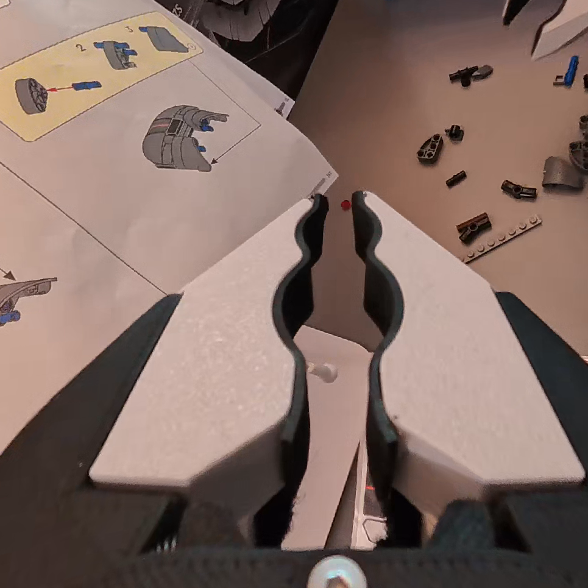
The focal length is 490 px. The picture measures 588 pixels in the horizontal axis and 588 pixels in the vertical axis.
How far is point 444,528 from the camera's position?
0.058 m

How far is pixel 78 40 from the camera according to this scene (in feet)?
0.736

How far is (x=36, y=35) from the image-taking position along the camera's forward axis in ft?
0.709

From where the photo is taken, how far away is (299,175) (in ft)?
0.858

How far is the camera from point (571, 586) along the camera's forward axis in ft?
0.163

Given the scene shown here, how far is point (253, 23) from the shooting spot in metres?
0.410

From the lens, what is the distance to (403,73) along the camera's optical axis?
41.7 cm

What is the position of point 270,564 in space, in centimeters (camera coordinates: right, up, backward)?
(-0.2, -2.8, -5.5)

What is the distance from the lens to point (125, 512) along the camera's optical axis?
0.065 metres

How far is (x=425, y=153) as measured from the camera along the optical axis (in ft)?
1.227
